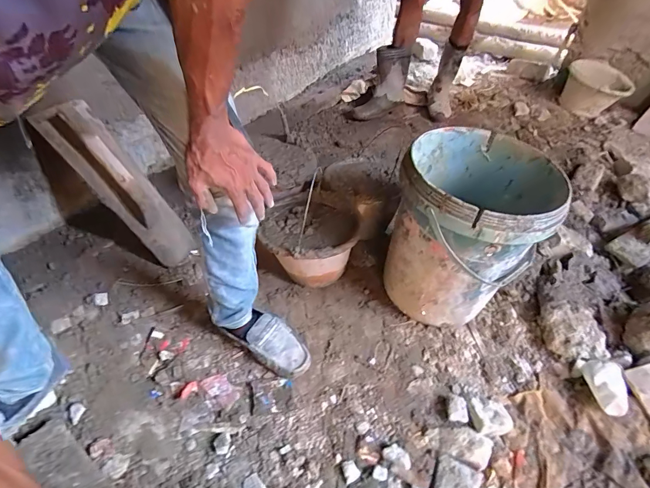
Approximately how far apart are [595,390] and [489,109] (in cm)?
132.2

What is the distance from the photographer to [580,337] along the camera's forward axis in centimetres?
81.9

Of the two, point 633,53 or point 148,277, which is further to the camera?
point 633,53

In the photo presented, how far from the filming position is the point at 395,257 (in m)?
0.856

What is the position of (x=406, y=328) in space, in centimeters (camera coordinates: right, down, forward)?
(19.5, 20.2, 88.3)

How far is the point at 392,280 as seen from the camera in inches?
35.07

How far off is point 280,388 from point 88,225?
0.805 m

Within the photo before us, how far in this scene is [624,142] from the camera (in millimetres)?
1475

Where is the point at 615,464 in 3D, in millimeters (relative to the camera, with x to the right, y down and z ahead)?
(539, 411, 684)

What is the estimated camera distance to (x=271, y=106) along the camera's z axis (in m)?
1.583

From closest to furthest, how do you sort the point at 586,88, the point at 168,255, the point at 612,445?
the point at 612,445, the point at 168,255, the point at 586,88

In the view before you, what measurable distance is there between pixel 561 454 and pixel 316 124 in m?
1.320

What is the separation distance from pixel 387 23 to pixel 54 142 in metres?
1.784

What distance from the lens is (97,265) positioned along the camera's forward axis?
0.996m

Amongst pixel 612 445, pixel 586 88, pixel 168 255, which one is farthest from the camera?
pixel 586 88

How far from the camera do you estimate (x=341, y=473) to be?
0.673 m

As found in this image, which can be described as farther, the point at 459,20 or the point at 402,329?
the point at 459,20

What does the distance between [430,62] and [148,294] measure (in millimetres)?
1837

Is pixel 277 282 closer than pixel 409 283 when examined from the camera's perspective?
No

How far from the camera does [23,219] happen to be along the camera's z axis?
1012mm

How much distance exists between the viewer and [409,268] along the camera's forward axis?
806 millimetres

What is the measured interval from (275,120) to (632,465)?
1.514 m

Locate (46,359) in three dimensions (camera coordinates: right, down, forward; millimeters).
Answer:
(-493, 204, 653)
